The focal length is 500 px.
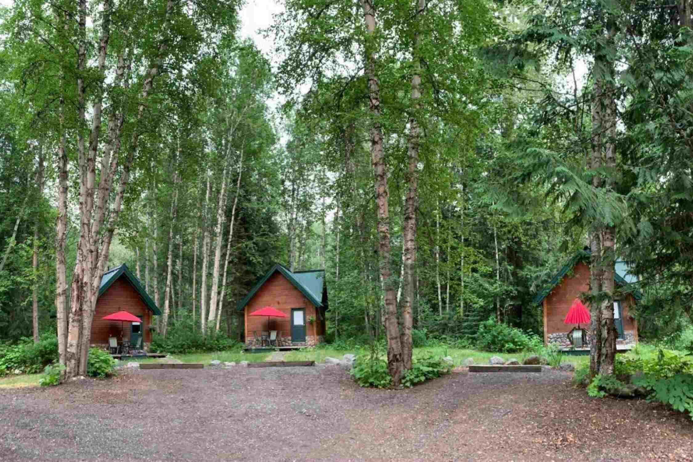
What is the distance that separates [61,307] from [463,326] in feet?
51.9

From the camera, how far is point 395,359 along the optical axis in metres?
9.75

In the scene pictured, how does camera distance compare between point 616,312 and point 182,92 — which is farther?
point 616,312

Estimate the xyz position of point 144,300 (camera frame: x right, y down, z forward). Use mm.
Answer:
(-8425, 2903, 20781)

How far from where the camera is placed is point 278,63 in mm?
10383

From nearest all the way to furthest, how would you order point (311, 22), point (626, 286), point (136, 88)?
1. point (626, 286)
2. point (311, 22)
3. point (136, 88)

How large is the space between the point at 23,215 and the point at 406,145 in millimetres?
16846

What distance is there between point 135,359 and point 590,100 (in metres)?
16.3

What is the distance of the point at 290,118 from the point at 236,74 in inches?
198

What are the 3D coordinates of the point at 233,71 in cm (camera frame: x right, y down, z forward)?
(-492, -696, 2175)

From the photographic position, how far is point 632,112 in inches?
261

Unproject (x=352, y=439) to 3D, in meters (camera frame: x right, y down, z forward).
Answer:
(0.08, 2.79, 6.64)

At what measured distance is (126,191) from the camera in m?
12.4

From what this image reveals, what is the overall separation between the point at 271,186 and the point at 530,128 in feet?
56.2

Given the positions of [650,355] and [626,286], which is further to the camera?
[650,355]

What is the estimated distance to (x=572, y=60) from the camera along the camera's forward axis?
25.1 ft

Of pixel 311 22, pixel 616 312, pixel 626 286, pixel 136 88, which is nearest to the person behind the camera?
pixel 626 286

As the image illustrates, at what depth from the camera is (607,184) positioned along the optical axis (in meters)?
6.55

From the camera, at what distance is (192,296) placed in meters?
29.1

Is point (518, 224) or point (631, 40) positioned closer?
point (631, 40)

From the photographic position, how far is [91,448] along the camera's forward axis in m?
5.71

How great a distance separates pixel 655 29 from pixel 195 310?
2698 cm

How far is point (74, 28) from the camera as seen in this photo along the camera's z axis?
9.97 meters
